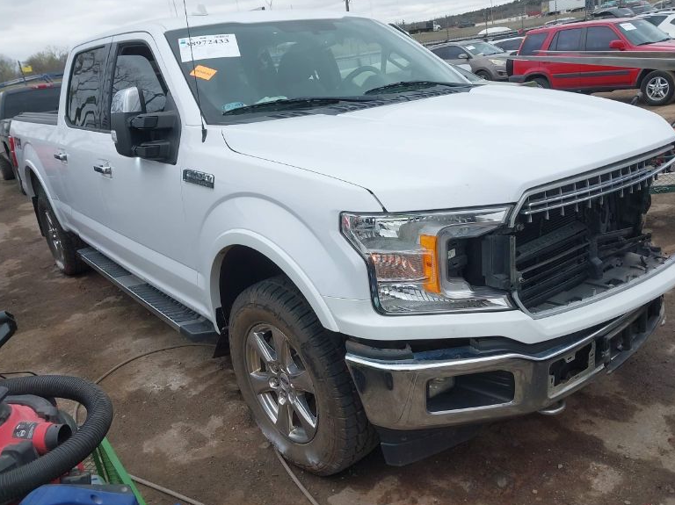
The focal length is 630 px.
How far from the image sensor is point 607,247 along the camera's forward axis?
9.11 feet

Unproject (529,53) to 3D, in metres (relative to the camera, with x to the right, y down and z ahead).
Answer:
(4.57, -4.75, 14.91)

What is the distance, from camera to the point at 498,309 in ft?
7.00

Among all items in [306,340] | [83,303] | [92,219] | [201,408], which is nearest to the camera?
[306,340]

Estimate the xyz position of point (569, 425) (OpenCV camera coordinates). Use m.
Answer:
(1.11, 0.83, 3.02)

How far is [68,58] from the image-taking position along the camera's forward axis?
196 inches

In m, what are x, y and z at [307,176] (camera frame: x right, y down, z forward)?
(-0.11, -0.28, 2.36)

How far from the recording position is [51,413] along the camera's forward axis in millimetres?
1957

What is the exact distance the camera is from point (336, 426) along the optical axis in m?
2.48

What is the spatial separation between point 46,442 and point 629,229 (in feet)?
8.28

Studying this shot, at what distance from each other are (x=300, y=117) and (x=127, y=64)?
1457mm

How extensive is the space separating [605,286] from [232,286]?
5.62ft

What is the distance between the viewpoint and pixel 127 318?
16.7ft

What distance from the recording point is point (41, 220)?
6.33 meters

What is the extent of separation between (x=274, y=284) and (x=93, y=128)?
2336 millimetres

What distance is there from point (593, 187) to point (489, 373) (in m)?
0.79

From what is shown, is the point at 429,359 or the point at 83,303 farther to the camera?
the point at 83,303

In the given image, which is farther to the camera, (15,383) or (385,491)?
(385,491)

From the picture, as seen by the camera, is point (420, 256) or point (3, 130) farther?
point (3, 130)

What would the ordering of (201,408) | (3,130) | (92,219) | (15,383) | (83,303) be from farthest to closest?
(3,130) > (83,303) > (92,219) > (201,408) > (15,383)

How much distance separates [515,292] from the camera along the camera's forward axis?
7.11 ft

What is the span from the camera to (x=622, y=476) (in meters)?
2.64

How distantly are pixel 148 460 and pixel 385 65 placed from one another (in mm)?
2569
